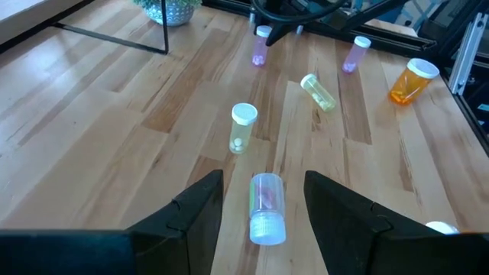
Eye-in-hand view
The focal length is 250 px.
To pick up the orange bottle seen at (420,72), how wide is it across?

To fit around the orange bottle seen at (420,72), the fingers should spread 0.041 metres.

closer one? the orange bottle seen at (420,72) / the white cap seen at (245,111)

From the camera's viewpoint, the closer of the orange bottle seen at (420,72) and the white cap seen at (245,111) is the white cap.

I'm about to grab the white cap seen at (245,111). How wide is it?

The white cap seen at (245,111) is approximately 0.026 metres in width.

